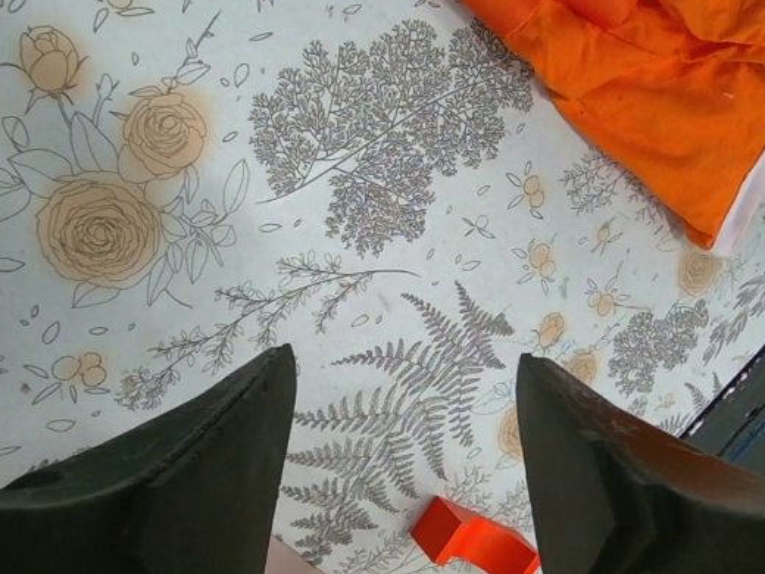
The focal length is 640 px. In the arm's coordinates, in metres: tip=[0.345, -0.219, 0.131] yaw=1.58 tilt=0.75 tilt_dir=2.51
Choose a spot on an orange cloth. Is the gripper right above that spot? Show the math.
Orange cloth: pixel (665, 49)
Where the gripper would land: (260, 261)
Offset right in the image ~ 0.184 m
Offset up in the image ~ 0.084 m
Image right, in the arm's axes = (cos(yaw), sin(yaw)) = (cos(1.58), sin(1.58)) = (-0.009, 1.000)
Image up, in the arm's axes = (-sin(yaw), cos(yaw)) = (-1.000, -0.009)
Move = offset right * image right + offset up * image up = 0.184 * (-0.009, 1.000) + 0.084 * (-1.000, -0.009) = (-0.086, 0.183) m
Goal = tip + move = (0.345, -0.219) + (-0.086, 0.183) = (0.259, -0.036) m
Distance to move = sqrt((-0.086)**2 + 0.183**2) = 0.202 m
Lined up (within 0.02 m)? 0.202 >= 0.02, so no
